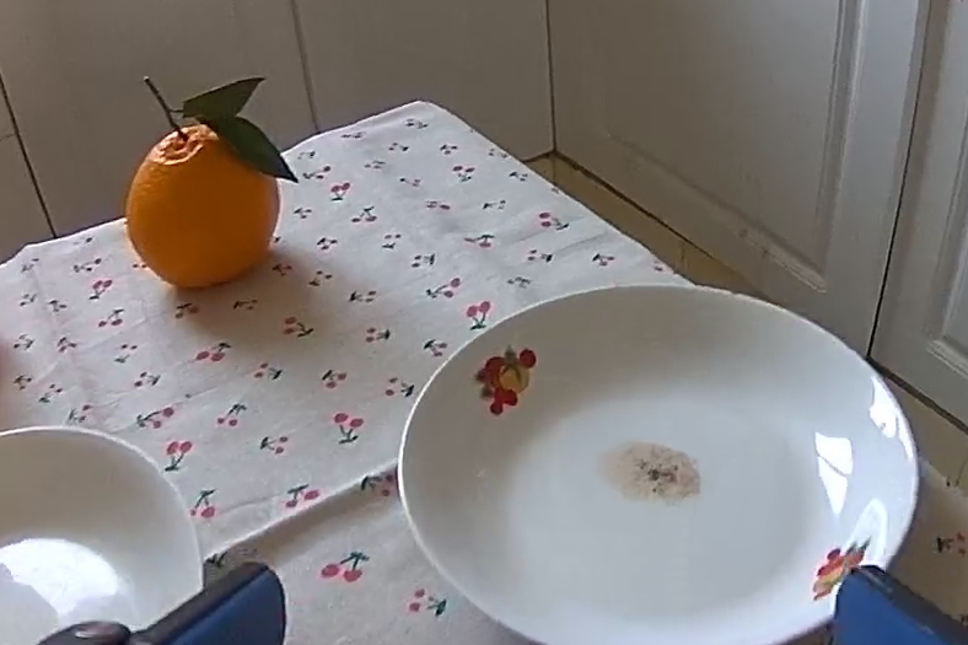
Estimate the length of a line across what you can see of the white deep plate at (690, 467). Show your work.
Real size ≈ 18.2 cm
Opposite edges: (399, 474), (918, 474)
Apparent size = 918 − 399 = 519 px
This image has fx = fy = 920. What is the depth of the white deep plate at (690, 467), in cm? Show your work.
Distance = focal length × real size / apparent size = 920 × 18.2 / 519 = 32.3 cm
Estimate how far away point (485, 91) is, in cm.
133.0
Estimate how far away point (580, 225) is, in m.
0.495
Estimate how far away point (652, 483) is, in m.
0.344
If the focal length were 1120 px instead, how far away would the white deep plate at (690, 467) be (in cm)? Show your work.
Distance = focal length × real size / apparent size = 1120 × 18.2 / 519 = 39.3 cm
